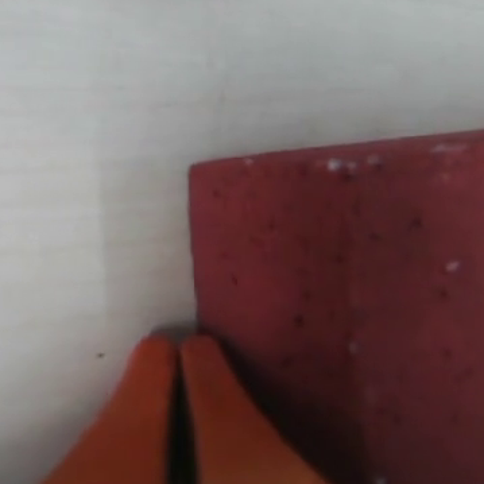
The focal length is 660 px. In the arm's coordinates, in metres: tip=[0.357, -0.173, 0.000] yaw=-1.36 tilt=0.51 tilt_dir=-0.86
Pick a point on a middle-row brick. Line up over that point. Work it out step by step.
Middle-row brick: pixel (387, 326)
Going straight down, the gripper lands at: (179, 390)
Offset right in the image ≈ 0.008 m
Offset up in the image ≈ 0.023 m
Image right, in the arm's axes = (cos(yaw), sin(yaw)) = (cos(-1.36), sin(-1.36)) = (0.209, -0.978)
Image up, in the arm's axes = (-sin(yaw), cos(yaw)) = (0.978, 0.209)
Move = offset right × image right + offset up × image up = 0.008 × (0.209, -0.978) + 0.023 × (0.978, 0.209) = (0.024, -0.003) m
New position = tip + move = (0.357, -0.173) + (0.024, -0.003) = (0.381, -0.176) m
Length of the move = √(0.024² + (-0.003)²) = 0.024 m
Lined up already (within 0.02 m)? 0.024 ≥ 0.02, so no
